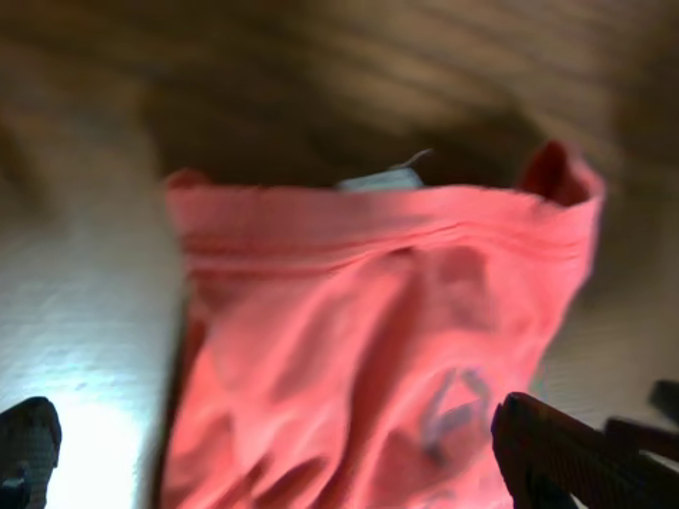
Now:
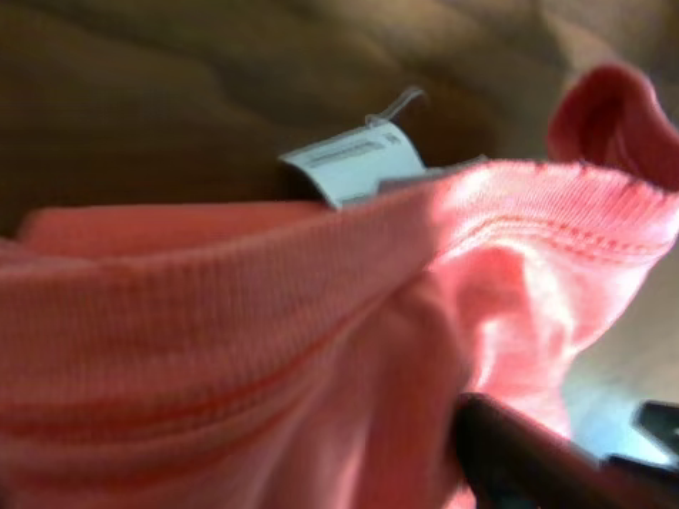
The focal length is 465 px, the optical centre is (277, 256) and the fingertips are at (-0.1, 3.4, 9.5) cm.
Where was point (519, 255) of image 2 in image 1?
[487, 255]
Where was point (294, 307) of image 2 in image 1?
[332, 229]
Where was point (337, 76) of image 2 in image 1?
[374, 141]
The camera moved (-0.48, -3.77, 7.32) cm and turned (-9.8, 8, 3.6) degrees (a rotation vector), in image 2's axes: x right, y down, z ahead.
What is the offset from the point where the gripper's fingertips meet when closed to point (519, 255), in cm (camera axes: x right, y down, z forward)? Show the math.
Same point in image 1: (487, 255)
Lens distortion: small
With the camera's turn undone = (487, 255) rotated by (9.8, -8, -3.6) degrees = (413, 166)
Parallax in x = 413 − 519 = -106 px
Pixels from centre = 413 − 277 = 136 px
Depth = (focal length × move right − pixels from centre × move ahead) / parallax = (465 × (-0.48) − 136 × 7.32) / (-106) = (-223.2 − 995.52) / (-106) = -1218.72 / (-106) = 11.5 cm
Right of the camera = (x − centre x) × depth / focal length = (519 − 277) × 11.5 / 465 = 6.0 cm
Down from the camera = (y − centre y) × depth / focal length = (255 − 256) × 11.5 / 465 = 0.0 cm
From the fingertips = (right, down, depth) − fingertips = (6.0, 0.0, 11.5) − (-0.1, 3.4, 9.5) = (6.1, -3.4, 2.0) cm
Between the fingers? no
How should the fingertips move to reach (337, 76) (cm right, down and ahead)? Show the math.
Same point in image 1: (374, 141)
Lens distortion: small
With the camera's turn undone = (374, 141) rotated by (9.8, -8, -3.6) degrees = (301, 51)
Parallax in x = 301 − 337 = -36 px
Pixels from centre = 301 − 277 = 24 px
Depth = (focal length × move right − pixels from centre × move ahead) / parallax = (465 × (-0.48) − 24 × 7.32) / (-36) = (-223.2 − 175.68) / (-36) = -398.88 / (-36) = 11.1 cm
Right of the camera = (x − centre x) × depth / focal length = (337 − 277) × 11.1 / 465 = 1.4 cm
Down from the camera = (y − centre y) × depth / focal length = (76 − 256) × 11.1 / 465 = -4.3 cm
From the fingertips = (right, down, depth) − fingertips = (1.4, -4.3, 11.1) − (-0.1, 3.4, 9.5) = (1.5, -7.7, 1.6) cm
Between the fingers? no
